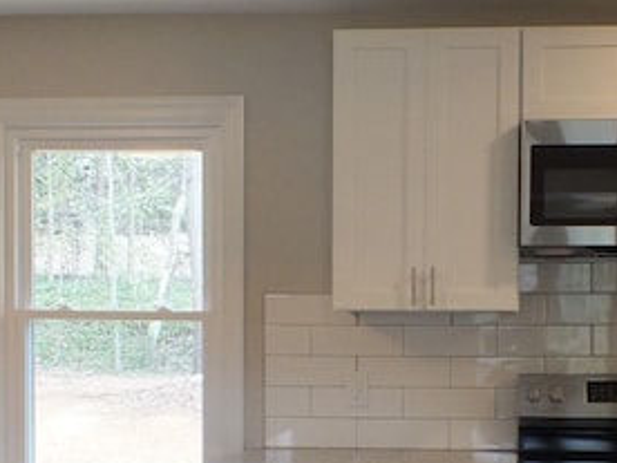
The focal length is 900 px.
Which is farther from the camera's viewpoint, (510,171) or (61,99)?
(61,99)

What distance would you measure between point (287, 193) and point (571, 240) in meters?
1.00

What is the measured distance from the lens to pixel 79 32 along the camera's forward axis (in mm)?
3297

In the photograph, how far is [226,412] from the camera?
309 cm

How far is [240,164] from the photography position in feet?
10.3

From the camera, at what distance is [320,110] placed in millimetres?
3127

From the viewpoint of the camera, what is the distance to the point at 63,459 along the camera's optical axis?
3.23 meters

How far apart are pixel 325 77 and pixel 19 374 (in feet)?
4.85

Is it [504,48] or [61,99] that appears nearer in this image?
[504,48]

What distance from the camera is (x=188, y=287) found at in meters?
3.20

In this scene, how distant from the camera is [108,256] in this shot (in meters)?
3.27

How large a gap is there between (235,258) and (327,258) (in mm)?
312

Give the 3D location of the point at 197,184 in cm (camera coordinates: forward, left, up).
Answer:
(322, 37, 15)

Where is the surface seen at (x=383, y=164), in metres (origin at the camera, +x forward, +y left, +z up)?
(2.79, -0.23, 0.20)

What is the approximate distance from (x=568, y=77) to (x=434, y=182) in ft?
1.67

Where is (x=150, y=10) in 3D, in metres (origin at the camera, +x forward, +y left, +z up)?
(3.20, 0.51, 0.73)

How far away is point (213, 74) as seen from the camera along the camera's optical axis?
3199 mm

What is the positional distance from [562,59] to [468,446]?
1272mm

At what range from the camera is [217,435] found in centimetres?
310

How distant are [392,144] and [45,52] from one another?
4.28 ft
